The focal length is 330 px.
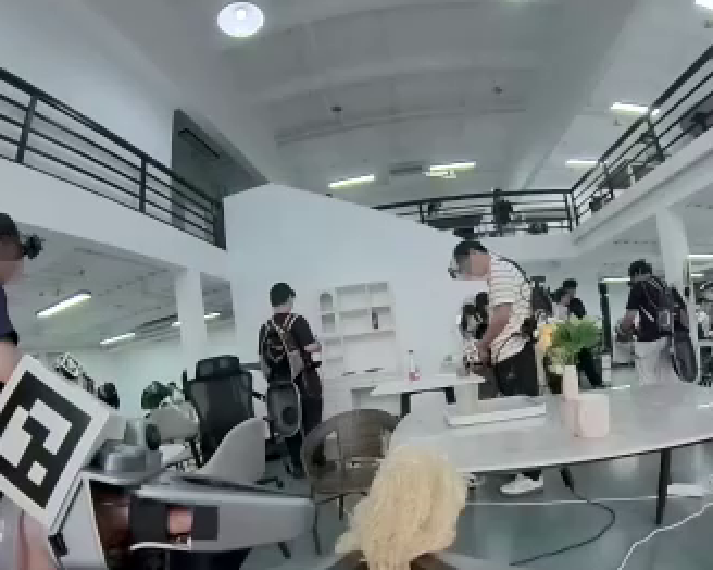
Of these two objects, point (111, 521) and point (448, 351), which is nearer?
point (111, 521)

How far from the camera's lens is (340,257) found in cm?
468.2

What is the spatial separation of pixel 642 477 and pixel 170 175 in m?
5.76

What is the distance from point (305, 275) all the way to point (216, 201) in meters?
1.93

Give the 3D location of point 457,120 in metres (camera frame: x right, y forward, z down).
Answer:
(1.703, 5.764, -3.007)

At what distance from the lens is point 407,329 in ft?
14.02

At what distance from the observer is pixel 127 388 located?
4.68 metres

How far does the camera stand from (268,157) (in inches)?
251.75

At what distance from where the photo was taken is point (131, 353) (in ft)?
15.85

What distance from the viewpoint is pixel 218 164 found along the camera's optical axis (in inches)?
226.08

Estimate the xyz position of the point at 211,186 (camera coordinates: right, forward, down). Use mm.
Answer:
(-2355, 5452, -1694)

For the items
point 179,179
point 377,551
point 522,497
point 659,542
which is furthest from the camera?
point 179,179

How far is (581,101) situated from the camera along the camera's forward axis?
389.1 cm

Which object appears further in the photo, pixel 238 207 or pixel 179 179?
pixel 238 207

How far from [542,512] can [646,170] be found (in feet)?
15.49

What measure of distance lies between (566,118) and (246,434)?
223.45 inches

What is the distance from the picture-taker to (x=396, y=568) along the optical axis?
0.249 ft

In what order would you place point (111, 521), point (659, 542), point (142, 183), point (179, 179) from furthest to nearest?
1. point (179, 179)
2. point (142, 183)
3. point (659, 542)
4. point (111, 521)

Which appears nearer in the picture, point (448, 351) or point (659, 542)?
point (659, 542)

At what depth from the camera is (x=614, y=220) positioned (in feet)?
14.23

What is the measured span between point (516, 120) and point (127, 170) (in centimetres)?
591.3

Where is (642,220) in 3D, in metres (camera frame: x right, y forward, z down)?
(3.797, 3.674, -1.142)

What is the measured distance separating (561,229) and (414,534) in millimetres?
6817
